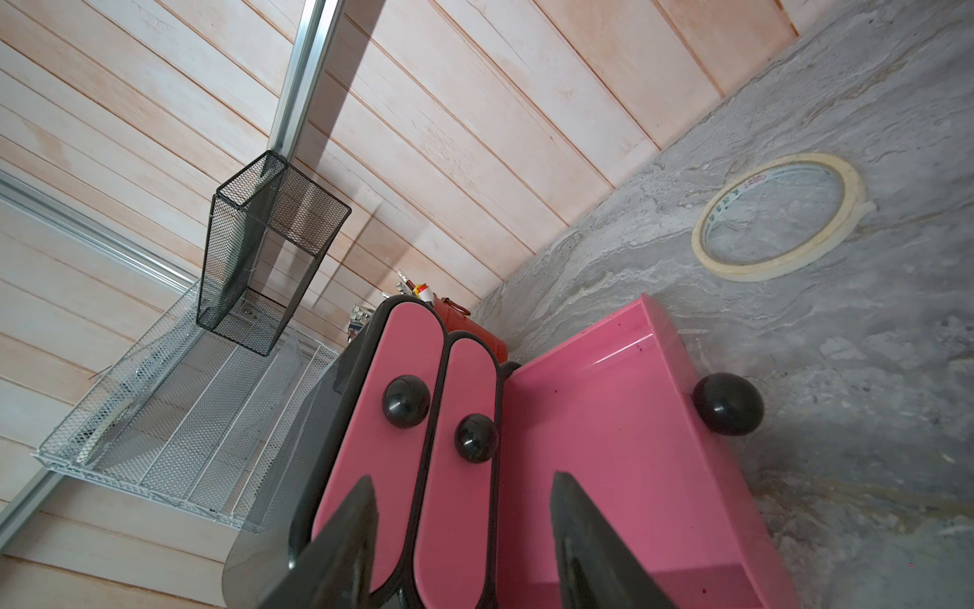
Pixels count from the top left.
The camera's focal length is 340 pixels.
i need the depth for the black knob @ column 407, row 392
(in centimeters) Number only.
20.9
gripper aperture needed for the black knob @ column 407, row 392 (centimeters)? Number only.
2.9
